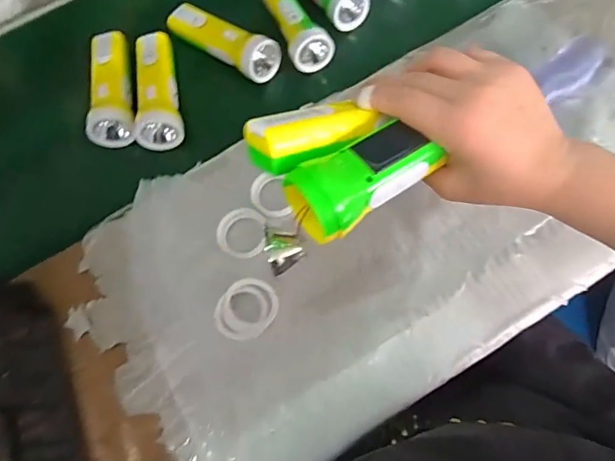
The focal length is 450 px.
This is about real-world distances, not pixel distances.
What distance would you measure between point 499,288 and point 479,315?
0.110 feet

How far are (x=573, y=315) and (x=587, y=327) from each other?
5.1cm

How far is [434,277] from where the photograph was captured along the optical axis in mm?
437

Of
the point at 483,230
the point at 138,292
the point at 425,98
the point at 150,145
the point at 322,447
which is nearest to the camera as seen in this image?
the point at 425,98

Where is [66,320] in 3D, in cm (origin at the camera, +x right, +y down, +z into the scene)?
(-24.4, 9.3, 49.4)

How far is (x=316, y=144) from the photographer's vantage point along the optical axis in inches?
11.25

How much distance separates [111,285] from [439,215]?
357 millimetres

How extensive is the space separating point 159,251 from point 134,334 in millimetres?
89

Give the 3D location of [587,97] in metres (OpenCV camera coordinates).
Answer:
(0.315, -0.149, 0.467)

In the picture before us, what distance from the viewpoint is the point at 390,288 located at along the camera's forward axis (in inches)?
17.56

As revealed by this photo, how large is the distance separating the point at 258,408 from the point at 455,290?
21.8cm

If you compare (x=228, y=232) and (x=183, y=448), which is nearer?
(x=183, y=448)

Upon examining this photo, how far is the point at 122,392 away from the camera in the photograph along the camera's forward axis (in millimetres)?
456

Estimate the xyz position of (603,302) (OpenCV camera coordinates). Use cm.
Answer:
(68.8, 16.8, 96.6)

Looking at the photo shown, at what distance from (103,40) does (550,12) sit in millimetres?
560

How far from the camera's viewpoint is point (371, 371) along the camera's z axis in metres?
0.418

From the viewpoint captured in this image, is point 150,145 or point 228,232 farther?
point 150,145

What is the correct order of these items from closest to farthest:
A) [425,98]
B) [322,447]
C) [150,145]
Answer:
1. [425,98]
2. [322,447]
3. [150,145]

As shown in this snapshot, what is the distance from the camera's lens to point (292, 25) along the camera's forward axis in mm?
540

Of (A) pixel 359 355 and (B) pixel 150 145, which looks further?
(B) pixel 150 145

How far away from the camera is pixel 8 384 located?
0.474 metres

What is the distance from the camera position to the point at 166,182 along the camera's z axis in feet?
1.771

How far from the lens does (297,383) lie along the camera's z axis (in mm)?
431
